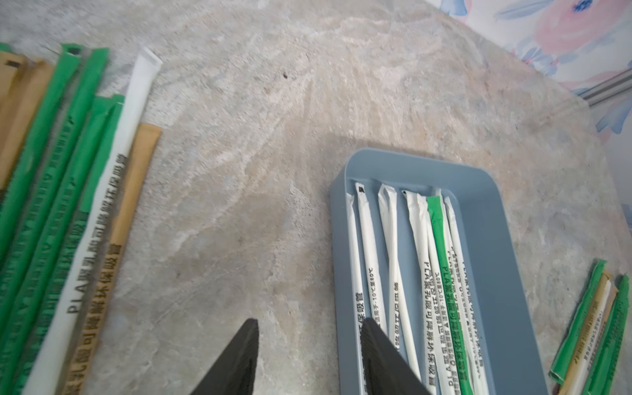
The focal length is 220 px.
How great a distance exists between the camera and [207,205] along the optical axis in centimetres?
16.2

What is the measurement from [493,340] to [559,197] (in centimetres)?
27.9

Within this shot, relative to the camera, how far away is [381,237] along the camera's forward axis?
0.673 ft

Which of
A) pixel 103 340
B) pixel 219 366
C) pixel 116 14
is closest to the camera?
pixel 219 366

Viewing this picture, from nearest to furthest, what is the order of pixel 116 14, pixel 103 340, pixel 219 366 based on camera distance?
1. pixel 219 366
2. pixel 103 340
3. pixel 116 14

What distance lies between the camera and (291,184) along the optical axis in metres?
0.19

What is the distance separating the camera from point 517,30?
41.1cm

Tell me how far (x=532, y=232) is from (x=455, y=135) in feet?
0.52

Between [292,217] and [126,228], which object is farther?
[292,217]

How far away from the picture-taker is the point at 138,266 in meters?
0.14

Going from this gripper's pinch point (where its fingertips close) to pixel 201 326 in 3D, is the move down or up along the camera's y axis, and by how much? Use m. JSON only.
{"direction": "down", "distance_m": 0.026}

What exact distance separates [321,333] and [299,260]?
0.05m

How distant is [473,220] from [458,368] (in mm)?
135

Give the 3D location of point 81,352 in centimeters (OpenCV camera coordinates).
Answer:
(-12.2, 7.6, 11.7)

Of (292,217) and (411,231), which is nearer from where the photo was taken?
(292,217)

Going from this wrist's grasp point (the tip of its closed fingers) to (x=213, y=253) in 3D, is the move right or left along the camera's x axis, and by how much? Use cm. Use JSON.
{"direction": "left", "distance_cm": 7.0}

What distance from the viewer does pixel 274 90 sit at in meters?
0.21

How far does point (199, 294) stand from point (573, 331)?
422 millimetres

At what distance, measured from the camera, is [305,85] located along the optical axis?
22.1cm

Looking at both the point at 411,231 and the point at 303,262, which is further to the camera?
the point at 411,231

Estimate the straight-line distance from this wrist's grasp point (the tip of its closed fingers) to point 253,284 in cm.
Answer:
7.8

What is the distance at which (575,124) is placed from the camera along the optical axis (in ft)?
1.46

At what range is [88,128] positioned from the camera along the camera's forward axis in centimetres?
14.4

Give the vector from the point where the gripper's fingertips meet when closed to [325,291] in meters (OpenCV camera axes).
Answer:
(0.011, 0.018, 0.082)

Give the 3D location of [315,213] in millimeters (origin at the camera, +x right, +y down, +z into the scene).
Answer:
(2, 11, 190)

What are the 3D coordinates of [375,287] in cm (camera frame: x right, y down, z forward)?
(5.2, 6.7, 18.3)

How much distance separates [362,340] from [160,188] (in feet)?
0.50
